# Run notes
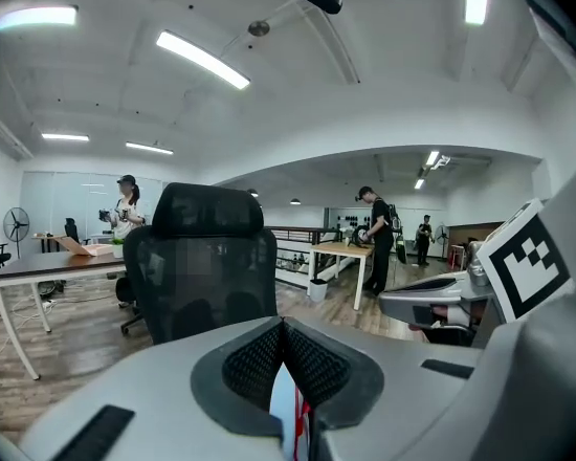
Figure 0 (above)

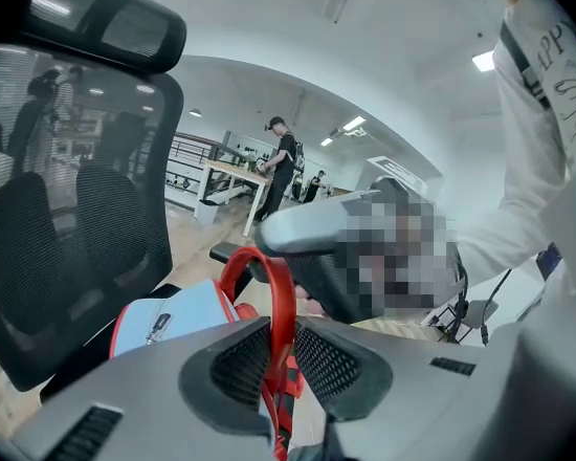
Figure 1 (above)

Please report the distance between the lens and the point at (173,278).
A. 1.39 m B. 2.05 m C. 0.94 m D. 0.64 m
C
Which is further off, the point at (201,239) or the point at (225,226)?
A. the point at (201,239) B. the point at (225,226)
B
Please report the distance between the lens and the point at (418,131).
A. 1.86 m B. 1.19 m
A
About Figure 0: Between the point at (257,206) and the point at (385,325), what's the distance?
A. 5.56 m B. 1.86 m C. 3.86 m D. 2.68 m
B
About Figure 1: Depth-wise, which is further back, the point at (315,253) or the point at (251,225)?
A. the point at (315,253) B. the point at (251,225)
B
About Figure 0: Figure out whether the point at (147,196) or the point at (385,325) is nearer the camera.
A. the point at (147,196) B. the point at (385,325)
B
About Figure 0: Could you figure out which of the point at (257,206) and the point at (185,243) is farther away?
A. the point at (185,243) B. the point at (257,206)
B
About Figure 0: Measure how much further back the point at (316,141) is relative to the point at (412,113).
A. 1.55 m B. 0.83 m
B
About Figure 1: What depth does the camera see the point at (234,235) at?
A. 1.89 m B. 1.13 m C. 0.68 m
A
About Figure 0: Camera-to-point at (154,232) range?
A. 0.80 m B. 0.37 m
B
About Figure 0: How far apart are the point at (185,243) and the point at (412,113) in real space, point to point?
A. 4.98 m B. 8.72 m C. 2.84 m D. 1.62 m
C
